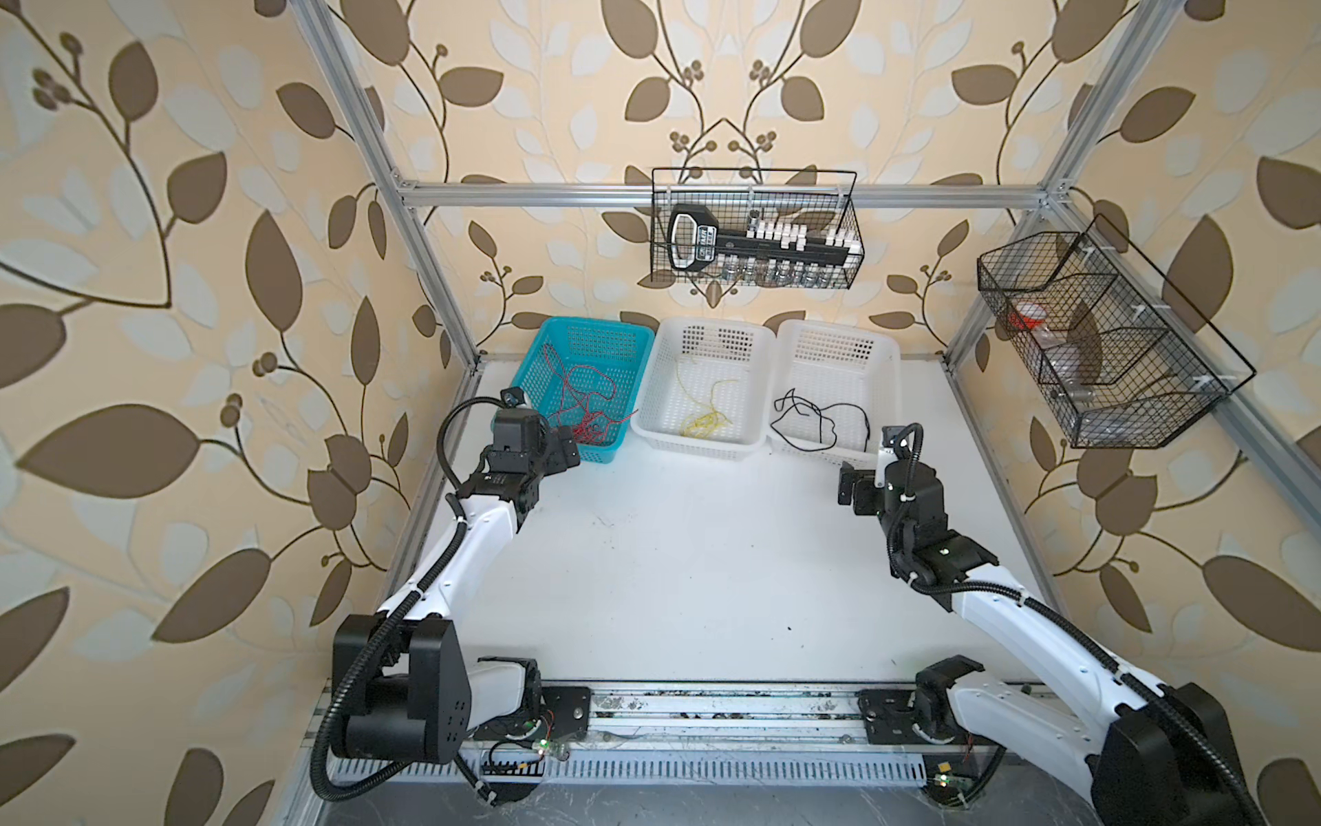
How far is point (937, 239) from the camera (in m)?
1.01
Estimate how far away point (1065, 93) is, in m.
0.81
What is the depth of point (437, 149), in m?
0.89
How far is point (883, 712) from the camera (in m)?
0.75
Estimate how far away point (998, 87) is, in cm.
80.9
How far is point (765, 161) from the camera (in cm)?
90.0
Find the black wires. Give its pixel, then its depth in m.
(821, 409), 1.103 m
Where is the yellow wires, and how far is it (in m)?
(710, 422), 1.084 m
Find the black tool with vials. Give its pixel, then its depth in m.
(771, 252), 0.838 m
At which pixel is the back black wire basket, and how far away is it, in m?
(746, 226), 0.820 m
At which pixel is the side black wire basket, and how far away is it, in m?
(1121, 363), 0.737 m
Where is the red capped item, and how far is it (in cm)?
(1026, 316), 82.0 cm
